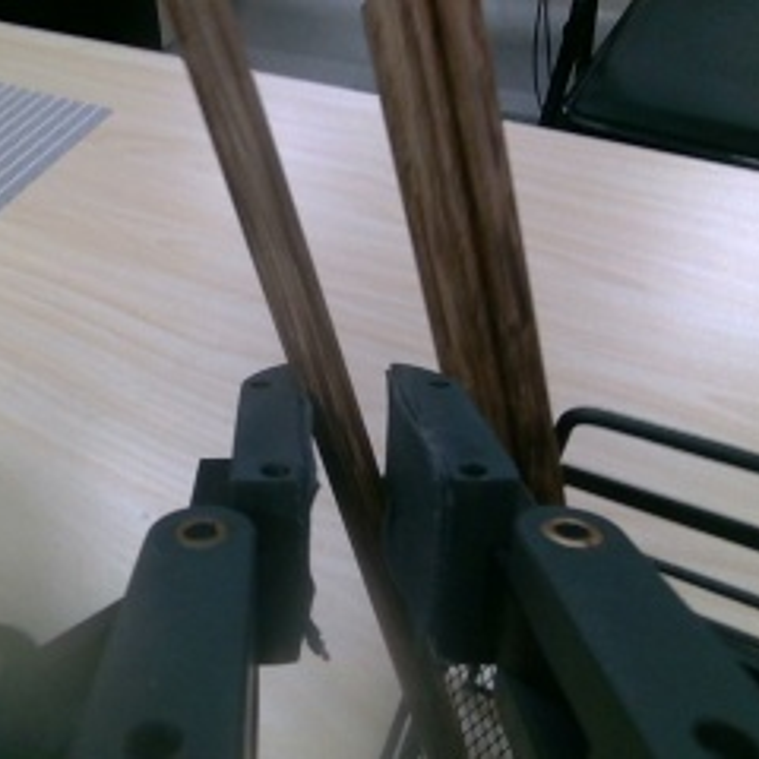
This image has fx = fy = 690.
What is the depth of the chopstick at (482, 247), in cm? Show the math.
Real span: about 1.7 cm
Endpoints: (419, 260), (518, 240)
Apparent span = sqrt((518 - 419)^2 + (260 - 240)^2) = 101 px
Depth = focal length * real span / apparent span = 690 * 1.7 / 101 = 11.6 cm
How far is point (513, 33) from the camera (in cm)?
161.0
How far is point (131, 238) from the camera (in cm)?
38.4
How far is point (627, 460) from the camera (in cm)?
27.1
